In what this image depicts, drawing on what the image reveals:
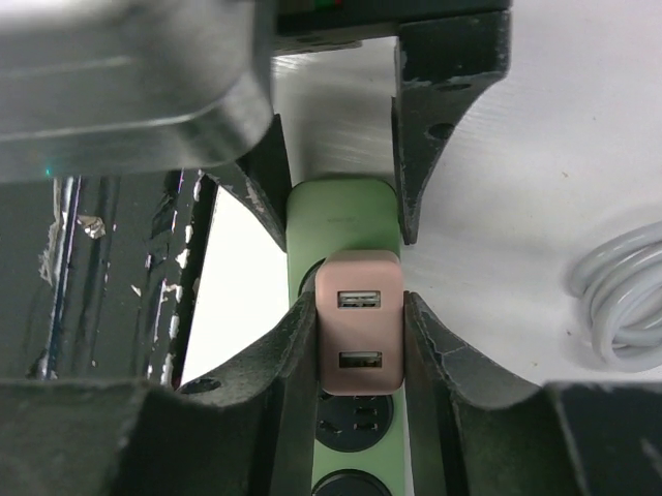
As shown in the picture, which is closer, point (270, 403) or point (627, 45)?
point (270, 403)

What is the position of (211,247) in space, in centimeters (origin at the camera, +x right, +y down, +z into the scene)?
(-5.6, 0.0, 21.7)

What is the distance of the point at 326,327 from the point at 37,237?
0.172 m

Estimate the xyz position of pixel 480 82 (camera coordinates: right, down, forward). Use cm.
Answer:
(3.0, -3.3, 8.7)

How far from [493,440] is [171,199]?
19.8cm

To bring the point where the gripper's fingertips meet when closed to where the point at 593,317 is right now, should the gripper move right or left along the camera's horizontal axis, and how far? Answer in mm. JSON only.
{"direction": "right", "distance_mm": 93}

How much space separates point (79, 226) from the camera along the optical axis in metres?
0.224

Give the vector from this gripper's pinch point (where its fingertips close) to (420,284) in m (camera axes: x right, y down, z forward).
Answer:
(0.031, -0.001, 0.052)

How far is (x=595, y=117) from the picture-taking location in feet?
0.599

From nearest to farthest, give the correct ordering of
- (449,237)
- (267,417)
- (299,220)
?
(267,417)
(299,220)
(449,237)

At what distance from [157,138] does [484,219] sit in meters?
0.172

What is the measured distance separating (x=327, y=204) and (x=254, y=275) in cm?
6.0

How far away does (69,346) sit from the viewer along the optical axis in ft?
0.760

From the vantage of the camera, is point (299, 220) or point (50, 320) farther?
point (50, 320)

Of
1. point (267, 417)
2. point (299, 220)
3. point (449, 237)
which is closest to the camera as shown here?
point (267, 417)

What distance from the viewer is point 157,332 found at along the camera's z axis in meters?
0.224

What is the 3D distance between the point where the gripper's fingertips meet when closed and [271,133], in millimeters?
72

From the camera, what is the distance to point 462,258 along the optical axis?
0.197 m

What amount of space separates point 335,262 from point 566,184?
0.120 meters

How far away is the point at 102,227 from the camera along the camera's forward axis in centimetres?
22.3

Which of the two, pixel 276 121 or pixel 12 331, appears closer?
pixel 276 121

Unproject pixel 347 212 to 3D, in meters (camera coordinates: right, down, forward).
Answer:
(0.007, -0.014, 0.174)

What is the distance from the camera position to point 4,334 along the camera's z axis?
0.232 meters

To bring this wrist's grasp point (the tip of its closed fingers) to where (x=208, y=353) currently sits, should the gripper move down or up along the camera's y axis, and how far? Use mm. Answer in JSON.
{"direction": "down", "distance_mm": 34}

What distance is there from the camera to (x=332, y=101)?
0.659 feet

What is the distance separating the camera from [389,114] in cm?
19.7

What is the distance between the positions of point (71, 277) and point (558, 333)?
232 millimetres
